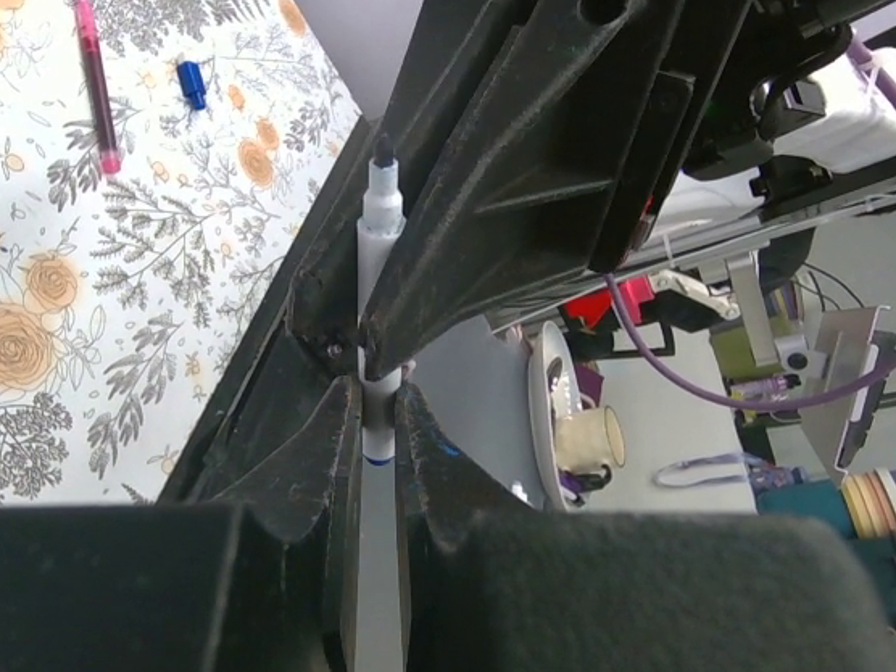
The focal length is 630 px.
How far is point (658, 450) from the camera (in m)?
2.549
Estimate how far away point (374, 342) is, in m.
0.113
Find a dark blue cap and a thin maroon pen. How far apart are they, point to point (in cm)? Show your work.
Dark blue cap: at (190, 76), depth ~ 44.8 cm
Thin maroon pen: at (82, 10), depth ~ 38.3 cm
Difference across the image ~ 5.0 cm
Depth difference = 44.8 - 38.3 = 6.5 cm
Total distance = sqrt(difference across the image**2 + depth difference**2) = sqrt(5.0**2 + 6.5**2) = 8.2 cm
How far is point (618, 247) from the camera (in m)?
0.158
